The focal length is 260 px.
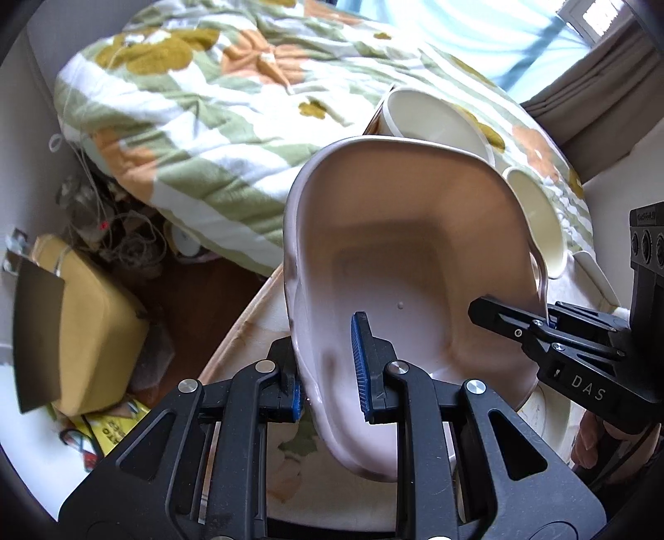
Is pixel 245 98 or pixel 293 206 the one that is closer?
pixel 293 206

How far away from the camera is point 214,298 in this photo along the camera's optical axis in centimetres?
82.4

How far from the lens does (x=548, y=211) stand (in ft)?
0.70

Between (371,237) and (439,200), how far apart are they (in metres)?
0.05

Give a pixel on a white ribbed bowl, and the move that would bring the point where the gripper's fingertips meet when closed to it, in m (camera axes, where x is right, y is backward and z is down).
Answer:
(432, 121), offset (0.104, -0.094, -0.175)

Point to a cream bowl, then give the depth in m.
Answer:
[535, 212], 0.222 m

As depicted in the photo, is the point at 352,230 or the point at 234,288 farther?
the point at 234,288

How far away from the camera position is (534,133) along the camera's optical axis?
73.8 cm

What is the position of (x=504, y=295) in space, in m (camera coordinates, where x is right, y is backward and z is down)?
(0.120, -0.147, 0.028)

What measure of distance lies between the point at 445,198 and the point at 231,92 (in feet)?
1.80

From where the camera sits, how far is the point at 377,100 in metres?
0.55

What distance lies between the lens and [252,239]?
446 mm

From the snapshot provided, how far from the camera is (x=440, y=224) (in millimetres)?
172

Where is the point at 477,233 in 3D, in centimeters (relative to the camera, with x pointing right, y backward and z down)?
(10.2, -15.8, -1.6)

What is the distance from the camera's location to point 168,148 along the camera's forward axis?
388 mm

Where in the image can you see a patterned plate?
[544, 411]

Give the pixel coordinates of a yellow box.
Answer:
(91,324)

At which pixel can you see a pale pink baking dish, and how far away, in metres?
[394, 249], 0.172 metres

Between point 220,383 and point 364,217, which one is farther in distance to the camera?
point 364,217

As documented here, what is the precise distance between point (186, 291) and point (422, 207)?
0.88 metres

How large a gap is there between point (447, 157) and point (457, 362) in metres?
0.14

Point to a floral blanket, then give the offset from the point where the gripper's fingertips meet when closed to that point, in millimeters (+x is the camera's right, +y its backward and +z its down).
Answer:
(199,108), offset (-279, -291, -346)

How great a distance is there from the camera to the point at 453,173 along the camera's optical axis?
0.445 feet
